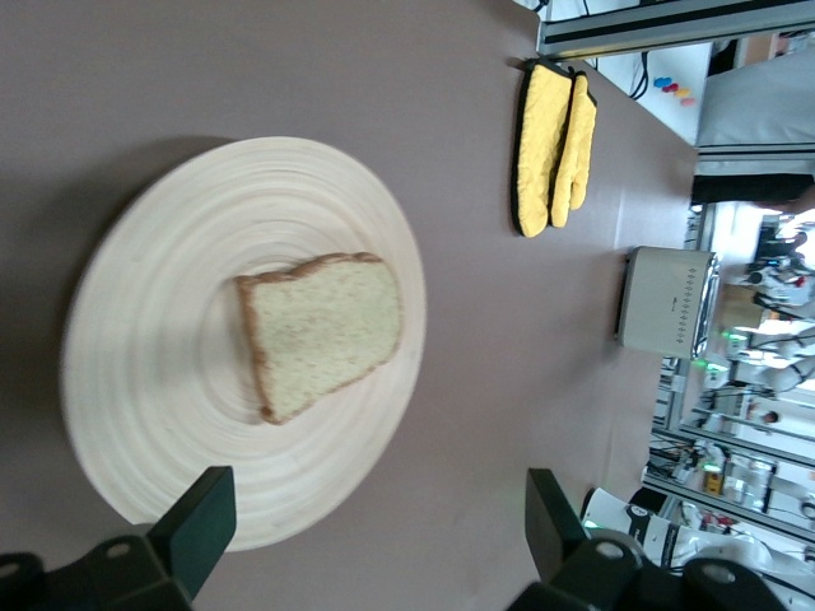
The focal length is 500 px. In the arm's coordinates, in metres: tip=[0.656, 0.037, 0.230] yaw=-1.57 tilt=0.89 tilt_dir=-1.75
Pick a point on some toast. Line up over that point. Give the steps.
Toast: pixel (320, 335)
Where the gripper would land: (120, 367)
Offset right in the picture ≈ 0.148 m
Offset up in the picture ≈ -0.012 m (measured in the arm's xy plane; from this camera angle, the point appears above the landing spot)
Picture right, in the arm's axes = (cos(yaw), sin(yaw)) = (cos(-1.57), sin(-1.57)) = (0.001, -1.000)
Picture up, in the arm's axes = (-sin(yaw), cos(yaw)) = (1.000, 0.001)
Move = offset right · picture right + offset up · picture up = 0.148 · (0.001, -1.000) + (-0.012) · (1.000, 0.001) = (-0.012, -0.148) m
New position = tip + move = (0.656, 0.037) + (-0.012, -0.148) = (0.644, -0.111) m
Distance to move = √((-0.012)² + (-0.148)²) = 0.148 m
Already lined up (within 0.02 m)? 0.148 ≥ 0.02, so no
